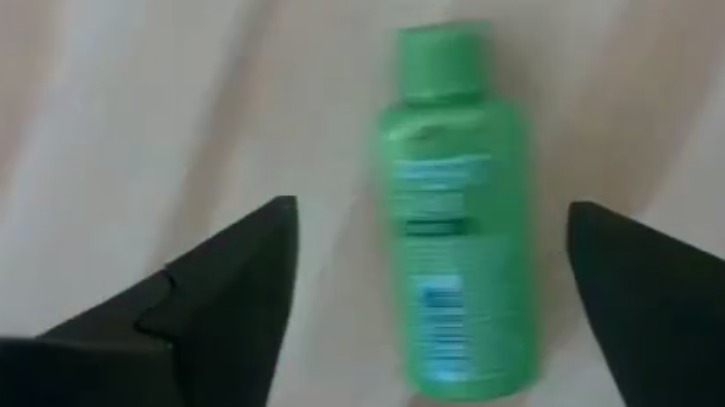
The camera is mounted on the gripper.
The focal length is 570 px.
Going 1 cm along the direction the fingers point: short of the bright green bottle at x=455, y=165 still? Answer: yes
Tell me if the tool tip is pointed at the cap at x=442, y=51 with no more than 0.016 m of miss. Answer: no
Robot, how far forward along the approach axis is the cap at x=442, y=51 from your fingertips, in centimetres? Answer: 3.2 cm
